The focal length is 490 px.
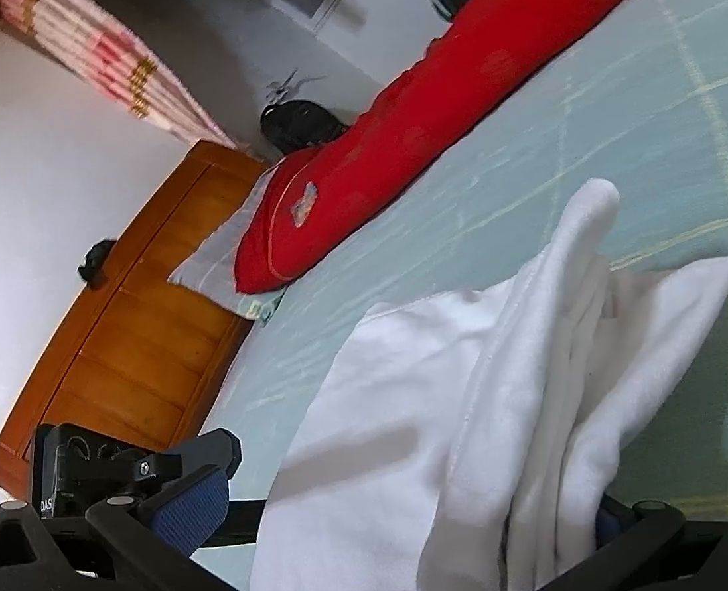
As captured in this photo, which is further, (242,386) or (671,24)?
(242,386)

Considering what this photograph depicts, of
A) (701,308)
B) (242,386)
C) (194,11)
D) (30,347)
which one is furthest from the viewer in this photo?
(194,11)

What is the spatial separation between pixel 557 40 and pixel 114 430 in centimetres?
136.2

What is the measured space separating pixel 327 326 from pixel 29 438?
1025 mm

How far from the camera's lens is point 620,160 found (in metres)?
0.34

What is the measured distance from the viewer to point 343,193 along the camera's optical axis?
3.120ft

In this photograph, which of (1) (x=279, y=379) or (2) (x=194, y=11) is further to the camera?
(2) (x=194, y=11)

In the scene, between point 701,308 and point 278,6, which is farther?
point 278,6

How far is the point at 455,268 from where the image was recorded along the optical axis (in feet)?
1.58

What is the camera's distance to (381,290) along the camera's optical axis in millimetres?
635

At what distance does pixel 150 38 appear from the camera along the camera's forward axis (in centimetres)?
192.9

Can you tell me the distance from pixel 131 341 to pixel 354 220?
0.83 meters

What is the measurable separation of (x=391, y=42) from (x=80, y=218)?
5.804 feet

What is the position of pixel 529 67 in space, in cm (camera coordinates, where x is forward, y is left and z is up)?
(61.5, -22.5, 32.9)

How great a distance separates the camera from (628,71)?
1.303 ft

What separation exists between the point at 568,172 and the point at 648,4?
29.7cm

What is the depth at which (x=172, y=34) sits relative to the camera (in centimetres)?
200.8

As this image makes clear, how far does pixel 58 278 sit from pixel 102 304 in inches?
8.06

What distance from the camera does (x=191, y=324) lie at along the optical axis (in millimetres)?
1446

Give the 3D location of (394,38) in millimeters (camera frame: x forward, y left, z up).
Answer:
(2342, -140, 1366)

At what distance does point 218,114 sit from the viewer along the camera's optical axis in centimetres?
197.7

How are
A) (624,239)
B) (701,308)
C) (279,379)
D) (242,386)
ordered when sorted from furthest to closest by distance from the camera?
(242,386)
(279,379)
(624,239)
(701,308)

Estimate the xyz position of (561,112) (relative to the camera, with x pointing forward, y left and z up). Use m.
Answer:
(0.479, -0.209, 0.205)
